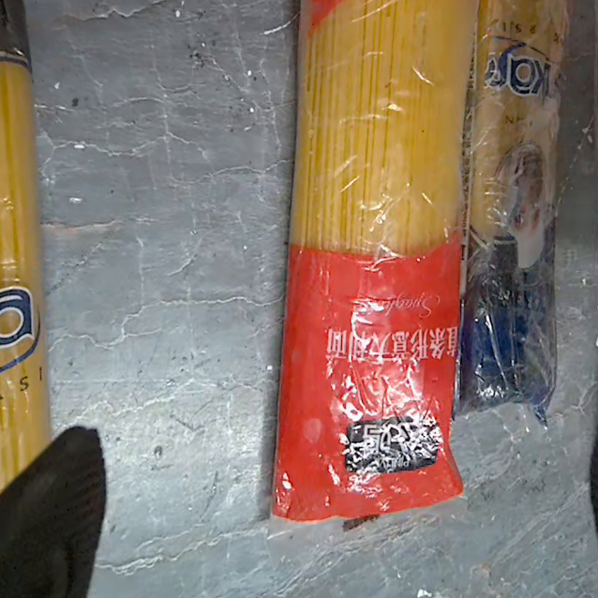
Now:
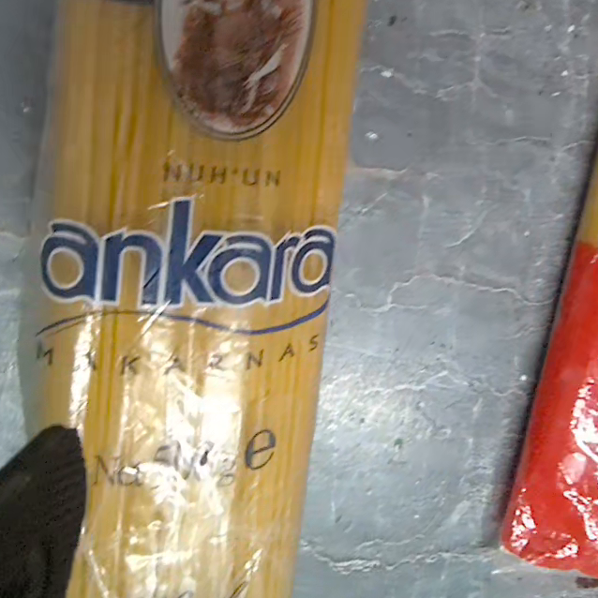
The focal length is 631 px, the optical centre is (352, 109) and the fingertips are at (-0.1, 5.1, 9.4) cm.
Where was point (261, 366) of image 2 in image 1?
out of view
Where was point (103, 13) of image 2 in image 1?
out of view
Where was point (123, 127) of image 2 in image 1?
out of view
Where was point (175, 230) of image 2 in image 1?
out of view
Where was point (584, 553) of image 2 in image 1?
[335, 499]
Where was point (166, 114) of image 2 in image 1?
out of view
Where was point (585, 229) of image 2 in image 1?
[293, 233]
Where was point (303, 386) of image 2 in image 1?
[21, 422]
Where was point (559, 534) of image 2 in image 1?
[313, 490]
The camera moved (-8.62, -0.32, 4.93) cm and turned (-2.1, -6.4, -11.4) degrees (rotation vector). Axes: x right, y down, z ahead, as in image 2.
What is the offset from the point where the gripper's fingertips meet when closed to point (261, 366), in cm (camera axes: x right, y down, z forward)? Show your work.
Match in image 1: out of view, so can't triangulate
Depth by eye ≈ 15.7 cm
Right of the camera ≈ -2.3 cm
Down from the camera ≈ 6.0 cm
From the fingertips = (right, down, depth) - fingertips = (-2.3, 6.0, 15.7) - (-0.1, 5.1, 9.4) = (-2.2, 0.9, 6.3) cm
Between the fingers? no
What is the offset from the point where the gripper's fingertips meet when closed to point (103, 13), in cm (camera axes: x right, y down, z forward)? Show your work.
Match in image 1: out of view, so can't triangulate
Depth by eye ≈ 13.9 cm
Right of the camera = (x - centre x) * depth / focal length = (103 - 352) * 13.9 / 631 = -5.5 cm
Down from the camera = (y - centre y) * depth / focal length = (13 - 109) * 13.9 / 631 = -2.1 cm
From the fingertips = (right, down, depth) - fingertips = (-5.5, -2.1, 13.9) - (-0.1, 5.1, 9.4) = (-5.4, -7.2, 4.5) cm
Between the fingers? no
